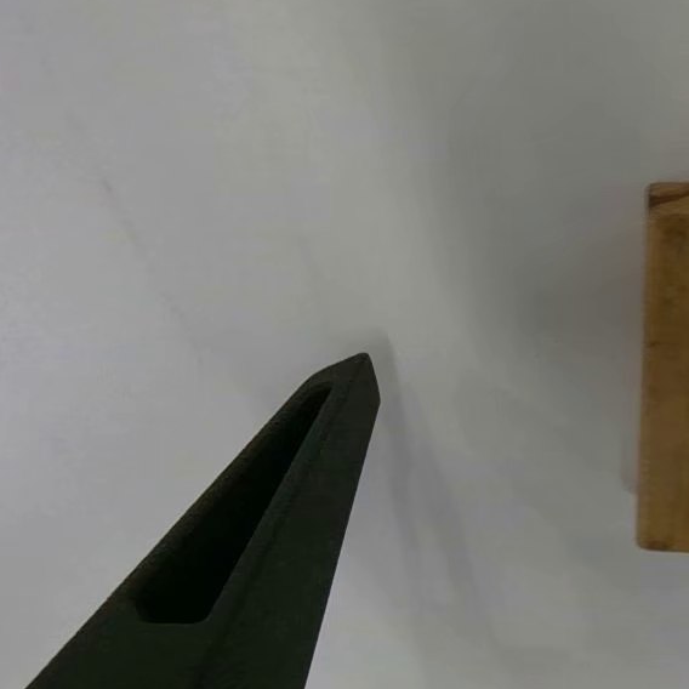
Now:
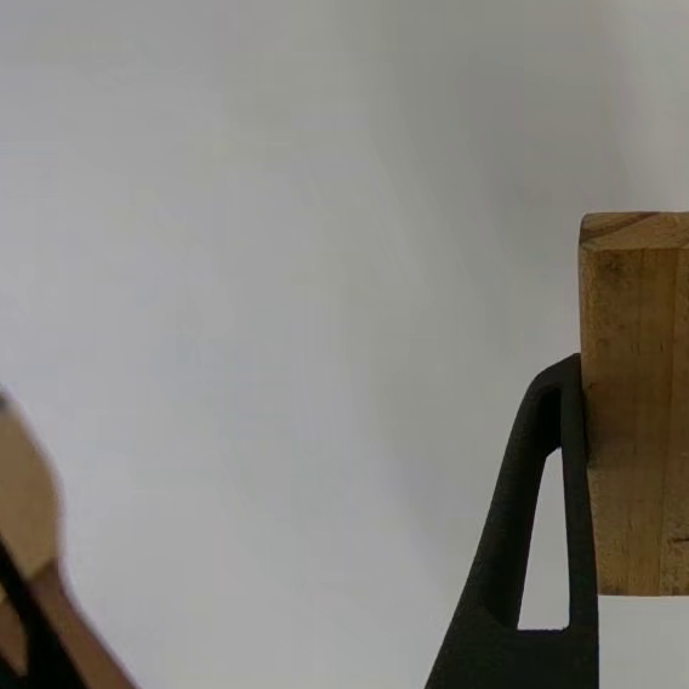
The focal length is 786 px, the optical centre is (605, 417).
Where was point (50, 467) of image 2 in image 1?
out of view
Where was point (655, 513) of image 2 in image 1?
moved
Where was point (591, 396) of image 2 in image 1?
on the gripper
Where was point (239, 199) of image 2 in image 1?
out of view
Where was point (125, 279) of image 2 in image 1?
out of view
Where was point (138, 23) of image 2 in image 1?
out of view
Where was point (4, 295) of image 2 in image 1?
out of view
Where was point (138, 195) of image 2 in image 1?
out of view
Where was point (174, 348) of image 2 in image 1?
out of view
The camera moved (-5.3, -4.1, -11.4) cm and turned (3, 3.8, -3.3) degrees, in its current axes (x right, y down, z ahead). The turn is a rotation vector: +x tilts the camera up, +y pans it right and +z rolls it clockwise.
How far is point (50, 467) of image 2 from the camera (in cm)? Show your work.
In image 1: out of view, so can't triangulate
Depth ≈ 27.0 cm
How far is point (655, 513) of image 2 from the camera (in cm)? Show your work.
In image 1: it moved, so can't triangulate
Depth ≈ 12.8 cm
